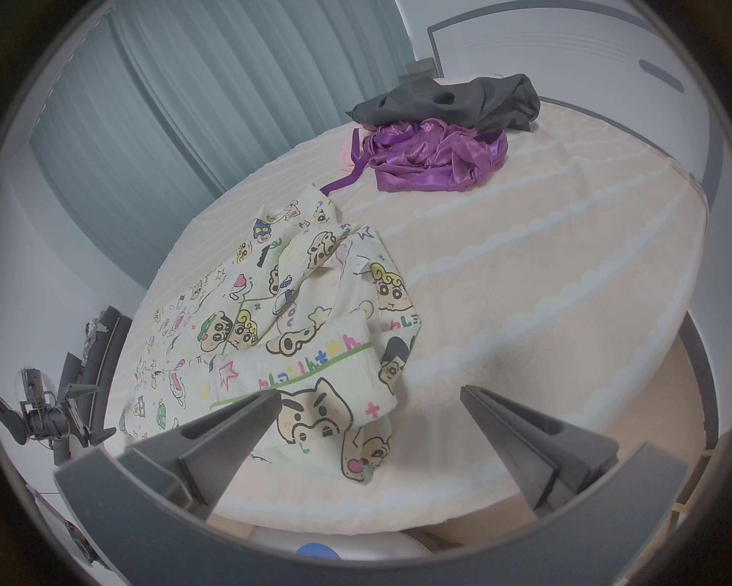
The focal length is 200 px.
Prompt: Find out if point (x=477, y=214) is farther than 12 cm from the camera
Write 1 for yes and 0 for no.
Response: 1

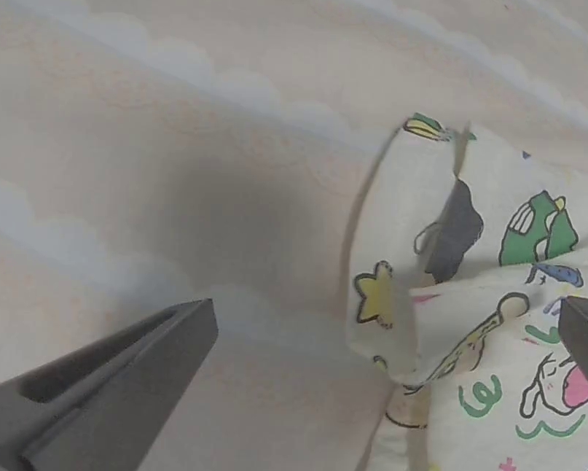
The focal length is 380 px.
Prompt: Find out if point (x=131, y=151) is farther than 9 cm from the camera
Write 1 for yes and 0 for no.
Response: 1

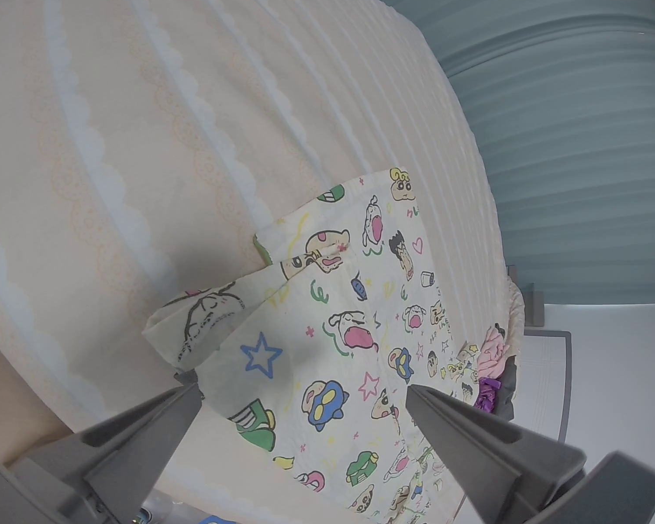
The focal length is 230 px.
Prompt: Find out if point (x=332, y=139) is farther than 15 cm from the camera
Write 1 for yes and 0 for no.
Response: 1

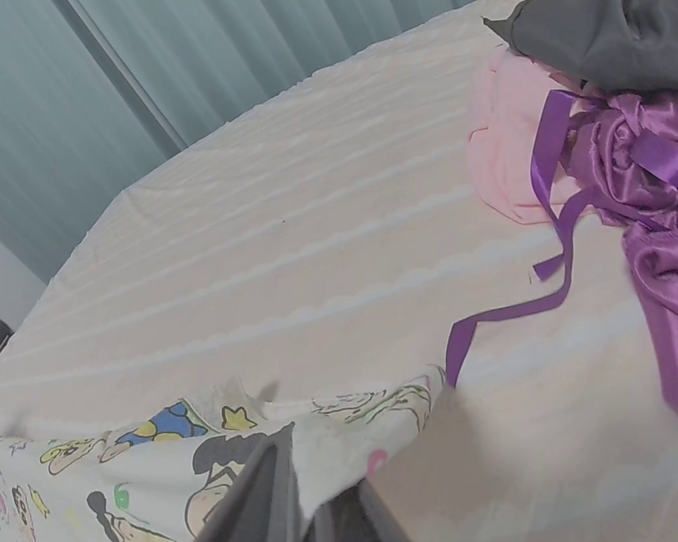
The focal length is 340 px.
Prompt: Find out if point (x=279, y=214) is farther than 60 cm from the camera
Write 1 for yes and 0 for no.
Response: 0

